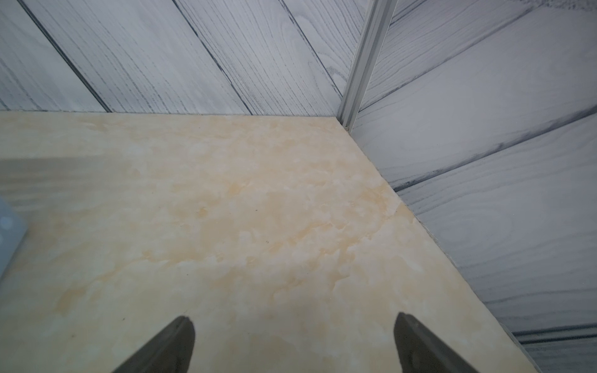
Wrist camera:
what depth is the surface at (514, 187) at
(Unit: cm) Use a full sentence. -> Looking through the camera, the surface at (514, 187) is about 24.0 centimetres away.
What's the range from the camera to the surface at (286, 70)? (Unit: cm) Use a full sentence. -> The surface at (286, 70) is at a depth of 38.4 centimetres.
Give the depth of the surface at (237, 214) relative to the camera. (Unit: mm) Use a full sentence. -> The surface at (237, 214) sits 234 millimetres from the camera.
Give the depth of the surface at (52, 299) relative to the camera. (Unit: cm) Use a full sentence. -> The camera sees the surface at (52, 299) at a depth of 14.9 centimetres.
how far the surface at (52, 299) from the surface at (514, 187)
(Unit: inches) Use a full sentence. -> Taking depth into account, the surface at (52, 299) and the surface at (514, 187) are 17.3 inches apart.
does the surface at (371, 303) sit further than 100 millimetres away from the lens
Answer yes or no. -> Yes
